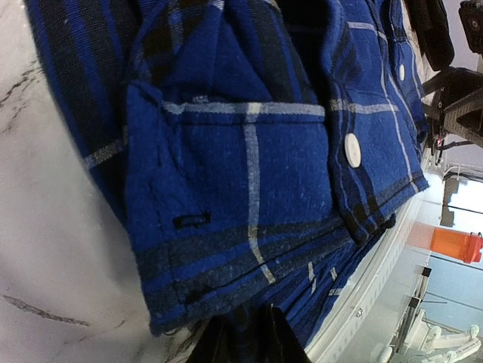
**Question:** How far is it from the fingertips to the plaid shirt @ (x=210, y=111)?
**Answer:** approx. 7.9 centimeters

